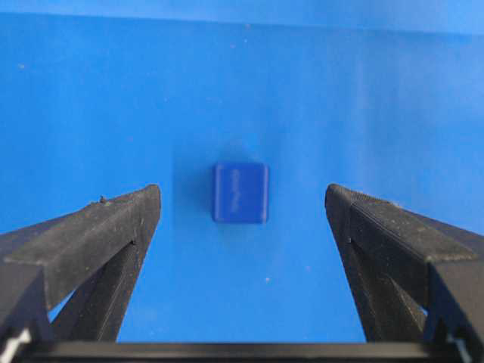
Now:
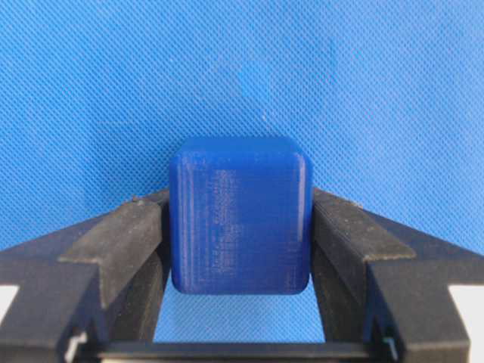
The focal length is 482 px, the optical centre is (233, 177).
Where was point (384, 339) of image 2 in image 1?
on the gripper
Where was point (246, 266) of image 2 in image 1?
[244, 215]
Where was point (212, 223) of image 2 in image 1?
[232, 196]
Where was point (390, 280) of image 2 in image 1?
on the gripper
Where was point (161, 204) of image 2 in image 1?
on the gripper
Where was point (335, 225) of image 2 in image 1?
on the gripper
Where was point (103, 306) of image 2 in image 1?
on the gripper
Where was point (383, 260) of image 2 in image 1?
on the gripper
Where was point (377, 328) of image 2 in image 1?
on the gripper
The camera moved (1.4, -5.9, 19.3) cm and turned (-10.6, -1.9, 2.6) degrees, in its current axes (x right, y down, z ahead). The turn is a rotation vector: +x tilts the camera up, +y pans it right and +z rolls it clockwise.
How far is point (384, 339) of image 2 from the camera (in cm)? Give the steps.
Same point in image 1: it moves with the camera, so can't triangulate
Depth ≈ 8.1 cm
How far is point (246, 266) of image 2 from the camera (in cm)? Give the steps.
Same point in image 1: (244, 215)
Lens distortion: small
Corrected for the turn = (244, 215) rotated by (10.6, 1.9, -2.6) degrees = (260, 125)
Disparity in y = 125 - 266 = -141 px
Pixels from centre = 125 - 177 = -52 px
Depth = (focal length × move down - pixels from centre × move ahead) / disparity = (482 × (-5.9) - (-52) × 19.3) / (-141) = (-2843.8 - (-1003.6)) / (-141) = -1840.2 / (-141) = 13.1 cm
